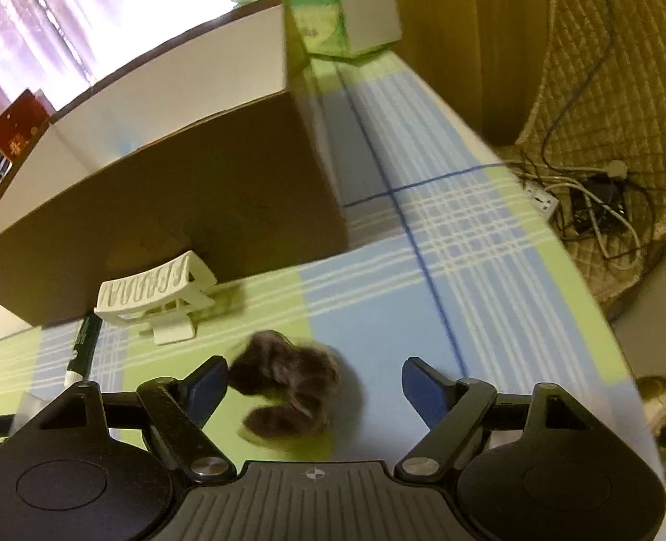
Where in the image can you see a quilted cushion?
[628, 65]

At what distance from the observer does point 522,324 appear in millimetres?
176

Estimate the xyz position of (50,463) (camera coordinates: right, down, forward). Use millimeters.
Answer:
(-52, 36, 43)

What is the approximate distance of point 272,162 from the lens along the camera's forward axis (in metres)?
0.17

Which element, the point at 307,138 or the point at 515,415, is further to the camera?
the point at 307,138

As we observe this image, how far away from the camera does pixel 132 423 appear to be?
80 millimetres

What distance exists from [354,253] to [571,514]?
201 millimetres

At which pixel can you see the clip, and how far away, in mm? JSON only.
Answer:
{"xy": [152, 294], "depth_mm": 203}

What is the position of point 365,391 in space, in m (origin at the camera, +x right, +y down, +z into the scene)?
(0.017, 0.063, 0.180)

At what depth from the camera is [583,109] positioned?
1.670 ft

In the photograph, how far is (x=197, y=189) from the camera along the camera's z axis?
172 mm

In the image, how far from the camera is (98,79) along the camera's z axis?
1.06 metres

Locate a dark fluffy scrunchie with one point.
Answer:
[292, 390]

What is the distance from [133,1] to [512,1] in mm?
1270

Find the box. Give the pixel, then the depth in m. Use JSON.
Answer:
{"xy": [161, 194], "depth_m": 0.170}

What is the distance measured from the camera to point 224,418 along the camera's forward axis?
18.9 cm

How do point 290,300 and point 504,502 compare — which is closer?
point 504,502

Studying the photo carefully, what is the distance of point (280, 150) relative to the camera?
16.0 cm

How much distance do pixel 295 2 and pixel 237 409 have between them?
440mm

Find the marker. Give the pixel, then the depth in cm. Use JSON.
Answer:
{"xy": [82, 347], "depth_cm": 23.7}

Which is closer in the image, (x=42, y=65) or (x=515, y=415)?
(x=515, y=415)
